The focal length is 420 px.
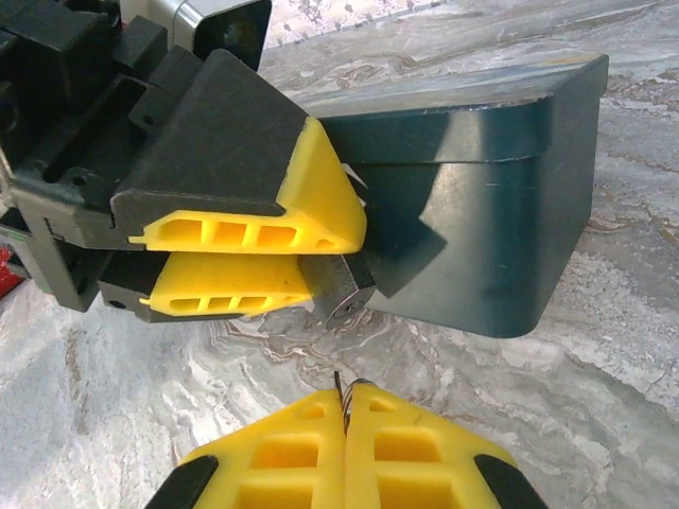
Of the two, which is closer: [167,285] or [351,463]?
[351,463]

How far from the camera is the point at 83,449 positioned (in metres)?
0.254

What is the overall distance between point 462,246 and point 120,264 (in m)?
0.102

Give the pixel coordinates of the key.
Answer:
(338, 393)

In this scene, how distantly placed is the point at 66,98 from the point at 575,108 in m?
0.128

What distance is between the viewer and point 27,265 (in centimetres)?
11.1

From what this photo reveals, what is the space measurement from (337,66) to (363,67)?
47mm

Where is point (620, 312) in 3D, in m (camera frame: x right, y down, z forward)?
(0.119, 0.025, 0.176)

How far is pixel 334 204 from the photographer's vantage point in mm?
116

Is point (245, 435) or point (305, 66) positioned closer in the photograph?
point (245, 435)

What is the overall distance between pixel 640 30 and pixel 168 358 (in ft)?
1.323

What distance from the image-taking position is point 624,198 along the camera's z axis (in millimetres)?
211

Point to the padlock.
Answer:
(348, 288)

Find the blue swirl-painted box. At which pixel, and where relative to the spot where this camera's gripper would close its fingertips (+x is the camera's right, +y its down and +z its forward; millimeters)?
(477,212), offset (35, -47, 17)

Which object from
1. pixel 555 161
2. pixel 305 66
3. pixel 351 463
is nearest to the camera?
pixel 351 463

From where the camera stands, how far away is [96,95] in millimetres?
97

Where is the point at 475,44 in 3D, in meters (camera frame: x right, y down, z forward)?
(0.125, -0.195, 0.382)

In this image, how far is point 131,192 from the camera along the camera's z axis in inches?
3.37

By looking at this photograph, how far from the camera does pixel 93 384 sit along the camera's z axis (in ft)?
0.956

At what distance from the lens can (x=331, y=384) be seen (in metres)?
0.211
